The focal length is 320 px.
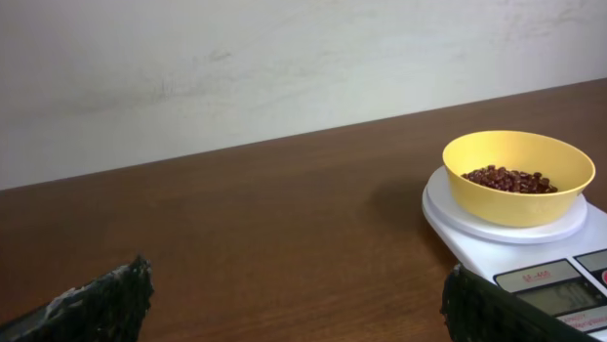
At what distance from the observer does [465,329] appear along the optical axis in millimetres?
88

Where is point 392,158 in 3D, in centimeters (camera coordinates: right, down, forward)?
(13.9, -1.9, 49.6)

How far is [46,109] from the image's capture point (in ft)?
1.758

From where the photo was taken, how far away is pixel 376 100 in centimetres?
62.1

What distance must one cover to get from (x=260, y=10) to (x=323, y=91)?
6.95 inches

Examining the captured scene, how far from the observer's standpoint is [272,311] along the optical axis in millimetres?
287

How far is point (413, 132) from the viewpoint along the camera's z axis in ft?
1.873

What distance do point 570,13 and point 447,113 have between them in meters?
0.292

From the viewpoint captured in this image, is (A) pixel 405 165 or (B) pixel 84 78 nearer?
(A) pixel 405 165

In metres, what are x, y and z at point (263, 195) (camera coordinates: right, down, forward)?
(-0.057, 0.036, 0.456)

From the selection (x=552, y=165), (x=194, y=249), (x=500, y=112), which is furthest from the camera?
(x=500, y=112)

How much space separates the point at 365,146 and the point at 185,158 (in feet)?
1.102

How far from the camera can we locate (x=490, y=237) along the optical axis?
0.288 metres

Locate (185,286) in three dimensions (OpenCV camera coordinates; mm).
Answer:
(-122, 120, 326)

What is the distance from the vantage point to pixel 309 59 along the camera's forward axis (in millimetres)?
564

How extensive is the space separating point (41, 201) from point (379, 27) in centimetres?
65.4

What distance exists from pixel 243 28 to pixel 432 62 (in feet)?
1.167

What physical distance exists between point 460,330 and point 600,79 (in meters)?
0.861

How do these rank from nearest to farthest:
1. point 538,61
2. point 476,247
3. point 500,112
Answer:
point 476,247 < point 500,112 < point 538,61

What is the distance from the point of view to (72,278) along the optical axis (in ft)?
1.173

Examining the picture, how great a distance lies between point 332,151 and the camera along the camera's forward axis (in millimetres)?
545

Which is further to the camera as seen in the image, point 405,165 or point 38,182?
point 38,182

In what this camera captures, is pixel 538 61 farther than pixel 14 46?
Yes
